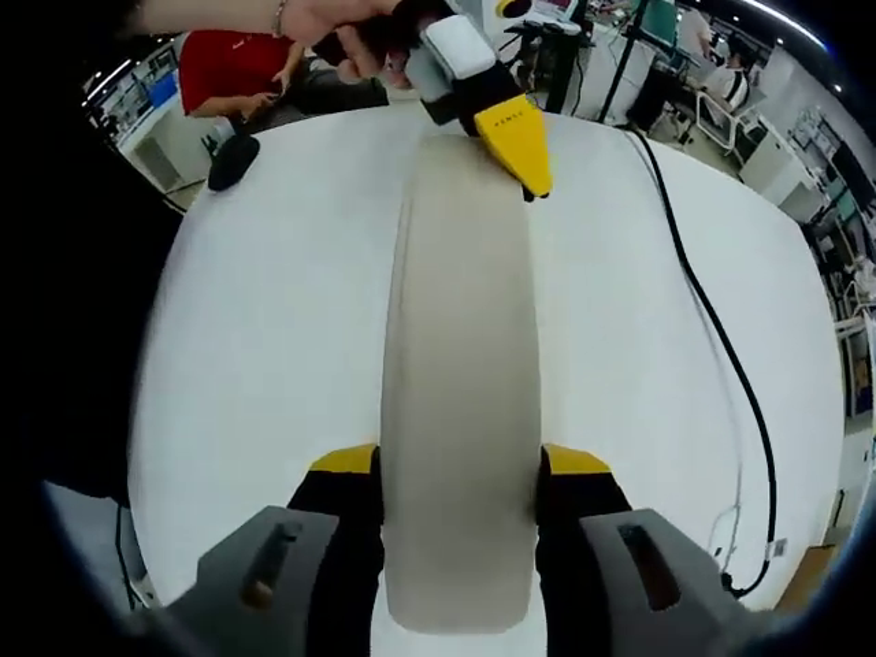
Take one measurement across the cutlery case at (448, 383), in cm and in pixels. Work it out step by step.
Real size ~ 5.6 cm
Edge pixels: (383, 383), (539, 383)
Size in the image = 539 - 383 = 156 px
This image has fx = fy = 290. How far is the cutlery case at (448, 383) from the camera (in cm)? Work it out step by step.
Distance = focal length * real size / size in the image = 290 * 5.6 / 156 = 10.4 cm
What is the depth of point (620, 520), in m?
0.053
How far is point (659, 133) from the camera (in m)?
1.329
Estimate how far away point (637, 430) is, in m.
0.149
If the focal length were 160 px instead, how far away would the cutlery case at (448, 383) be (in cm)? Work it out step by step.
Distance = focal length * real size / size in the image = 160 * 5.6 / 156 = 5.7 cm
